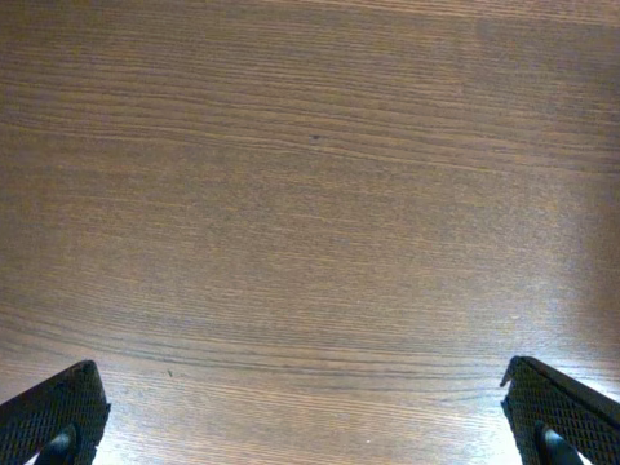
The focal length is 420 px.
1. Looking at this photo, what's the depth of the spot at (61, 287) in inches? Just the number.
12.5
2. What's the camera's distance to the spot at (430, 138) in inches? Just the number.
11.6
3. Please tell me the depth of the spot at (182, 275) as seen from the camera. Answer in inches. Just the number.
12.3
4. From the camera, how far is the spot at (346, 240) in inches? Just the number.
11.9
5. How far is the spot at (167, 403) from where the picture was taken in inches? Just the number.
12.5
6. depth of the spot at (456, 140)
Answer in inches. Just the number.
11.6
